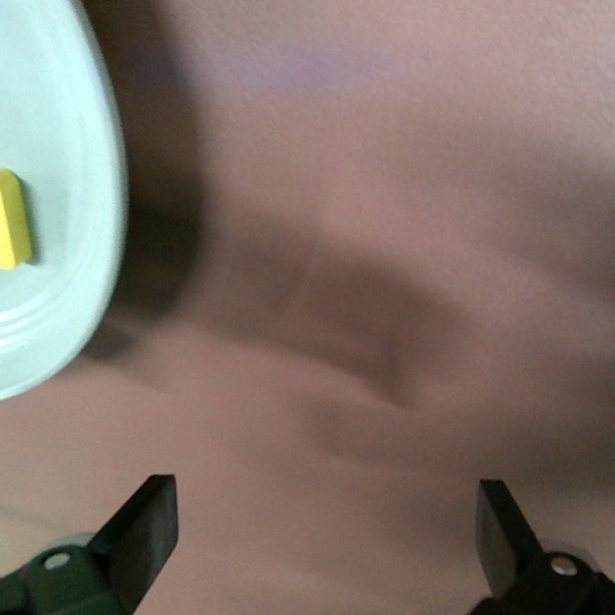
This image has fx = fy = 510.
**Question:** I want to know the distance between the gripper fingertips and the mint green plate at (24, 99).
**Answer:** 15.0cm

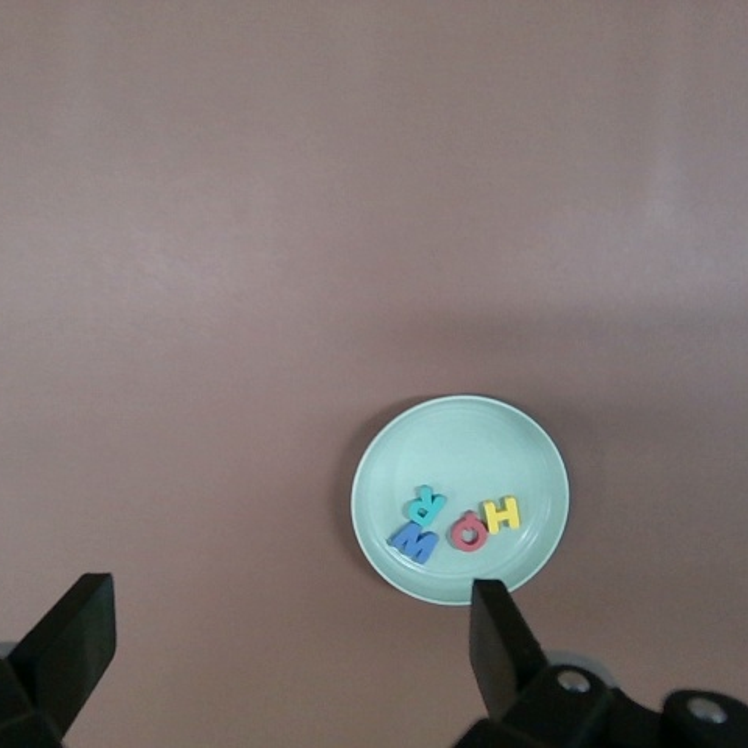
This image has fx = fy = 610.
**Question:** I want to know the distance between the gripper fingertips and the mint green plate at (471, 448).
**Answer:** 42.7cm

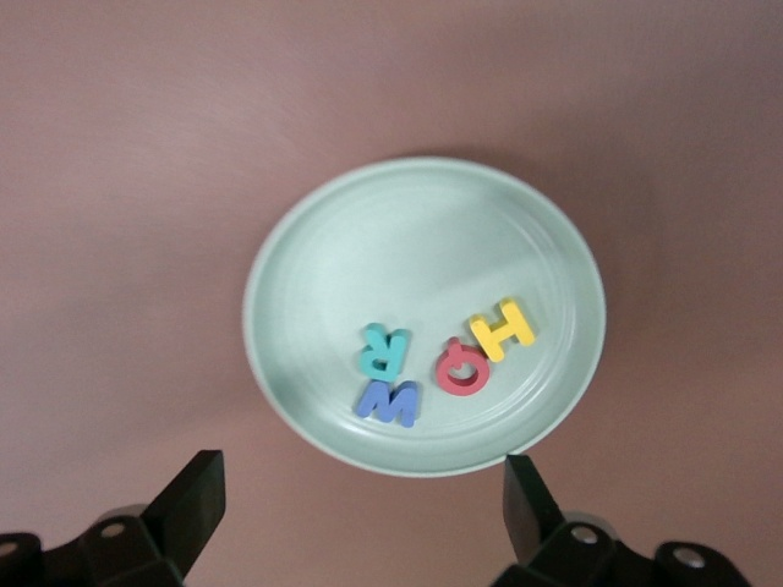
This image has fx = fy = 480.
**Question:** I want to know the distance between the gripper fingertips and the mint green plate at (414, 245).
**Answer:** 13.9cm

